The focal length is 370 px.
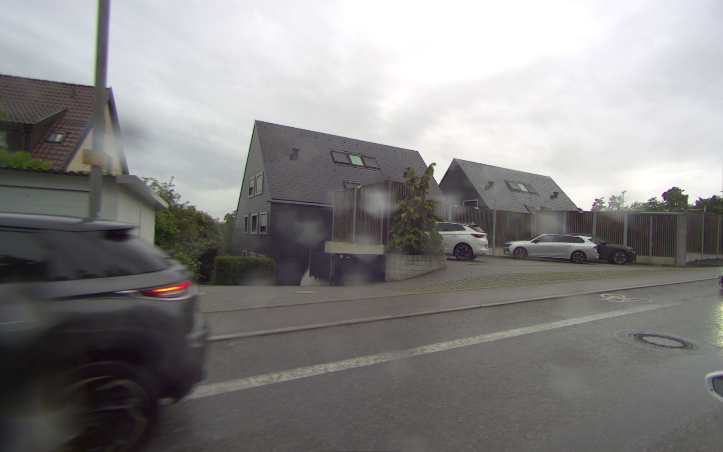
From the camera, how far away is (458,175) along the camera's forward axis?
3800cm

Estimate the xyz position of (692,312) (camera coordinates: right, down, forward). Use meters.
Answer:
(6.26, 1.53, 7.08)

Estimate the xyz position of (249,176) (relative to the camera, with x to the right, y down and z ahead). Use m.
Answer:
(-8.86, -3.88, 28.73)

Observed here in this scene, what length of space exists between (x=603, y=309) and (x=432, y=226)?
708 centimetres

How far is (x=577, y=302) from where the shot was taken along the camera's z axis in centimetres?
778

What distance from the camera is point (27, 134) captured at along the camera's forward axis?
16.2 metres

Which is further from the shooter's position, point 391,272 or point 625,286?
point 391,272

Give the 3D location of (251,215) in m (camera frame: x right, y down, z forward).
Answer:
(-8.55, -0.98, 28.14)

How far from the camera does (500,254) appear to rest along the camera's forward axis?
21.2 m

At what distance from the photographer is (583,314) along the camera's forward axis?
6786 millimetres

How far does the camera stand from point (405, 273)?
12.3 meters

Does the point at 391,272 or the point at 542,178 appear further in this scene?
the point at 542,178

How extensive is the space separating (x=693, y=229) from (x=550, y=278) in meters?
18.9

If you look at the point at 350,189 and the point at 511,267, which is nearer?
the point at 511,267

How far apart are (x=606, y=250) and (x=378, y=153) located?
19004 mm

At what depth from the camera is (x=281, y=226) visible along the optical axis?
941 inches

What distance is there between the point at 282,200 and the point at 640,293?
63.7 feet

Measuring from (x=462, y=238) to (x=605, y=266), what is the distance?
19.3ft

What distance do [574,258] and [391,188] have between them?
11.5 meters

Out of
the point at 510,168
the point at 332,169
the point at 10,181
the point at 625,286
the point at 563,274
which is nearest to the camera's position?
the point at 10,181

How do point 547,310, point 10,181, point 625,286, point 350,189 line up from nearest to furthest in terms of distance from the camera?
point 547,310, point 10,181, point 625,286, point 350,189

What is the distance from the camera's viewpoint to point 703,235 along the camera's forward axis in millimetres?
23643

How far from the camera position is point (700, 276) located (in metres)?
13.1
